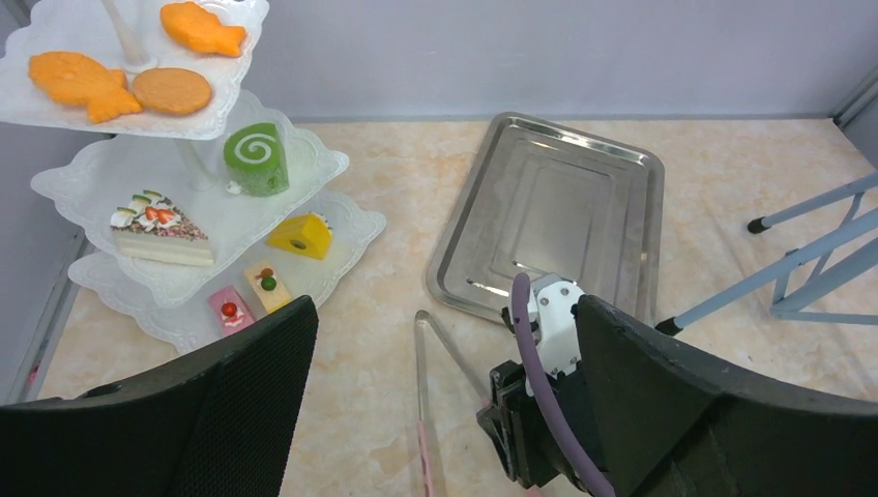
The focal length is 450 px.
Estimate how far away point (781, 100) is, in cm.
75.9
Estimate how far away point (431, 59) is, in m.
0.63
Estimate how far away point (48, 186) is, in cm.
37.2
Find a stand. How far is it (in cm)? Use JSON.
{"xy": [324, 169], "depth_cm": 41.3}
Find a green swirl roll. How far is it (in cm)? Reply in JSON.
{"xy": [256, 156], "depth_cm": 38.0}
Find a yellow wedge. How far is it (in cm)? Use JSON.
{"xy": [300, 234], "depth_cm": 48.5}
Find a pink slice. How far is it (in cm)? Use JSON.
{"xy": [230, 309], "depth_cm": 42.5}
